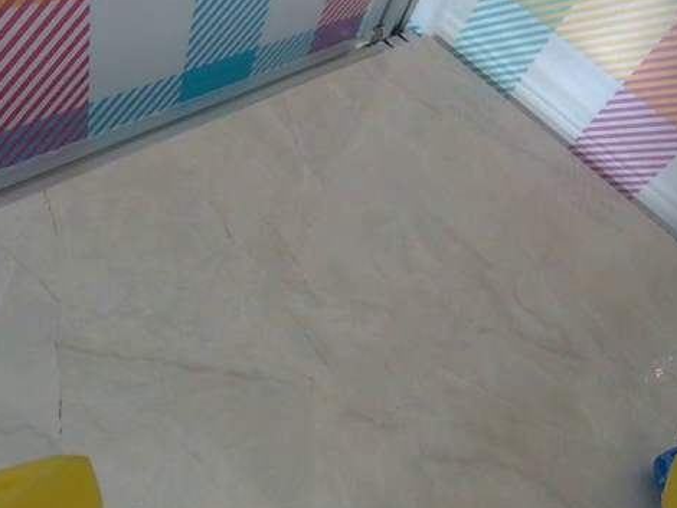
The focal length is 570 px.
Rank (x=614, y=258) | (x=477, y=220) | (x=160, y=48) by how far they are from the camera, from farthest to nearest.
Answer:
(x=614, y=258) → (x=477, y=220) → (x=160, y=48)

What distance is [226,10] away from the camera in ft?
1.52

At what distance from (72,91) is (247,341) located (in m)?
0.22

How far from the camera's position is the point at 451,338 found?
1.259 feet

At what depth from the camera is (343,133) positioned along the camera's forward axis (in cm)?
47.7

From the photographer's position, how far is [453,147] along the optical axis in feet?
1.70

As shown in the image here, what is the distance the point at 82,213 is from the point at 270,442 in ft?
0.58

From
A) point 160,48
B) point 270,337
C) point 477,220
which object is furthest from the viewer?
point 477,220

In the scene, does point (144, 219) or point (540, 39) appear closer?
point (144, 219)

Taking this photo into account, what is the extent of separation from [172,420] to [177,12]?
11.51 inches

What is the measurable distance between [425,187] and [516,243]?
0.09 meters

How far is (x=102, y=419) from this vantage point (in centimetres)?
28.2

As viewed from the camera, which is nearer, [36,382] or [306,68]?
[36,382]

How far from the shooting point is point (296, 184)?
0.42 m

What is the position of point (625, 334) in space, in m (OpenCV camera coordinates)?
(0.236, 0.066, 0.447)

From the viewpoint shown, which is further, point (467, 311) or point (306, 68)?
point (306, 68)

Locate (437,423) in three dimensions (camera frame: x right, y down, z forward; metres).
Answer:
(0.061, 0.104, 0.340)

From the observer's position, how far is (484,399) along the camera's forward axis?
363 millimetres

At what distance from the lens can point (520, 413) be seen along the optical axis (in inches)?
14.38

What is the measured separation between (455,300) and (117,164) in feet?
0.81

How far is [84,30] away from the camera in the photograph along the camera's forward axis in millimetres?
371

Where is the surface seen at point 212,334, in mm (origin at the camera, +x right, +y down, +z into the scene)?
(-72, 46, 329)

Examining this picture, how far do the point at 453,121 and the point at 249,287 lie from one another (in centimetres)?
29.2
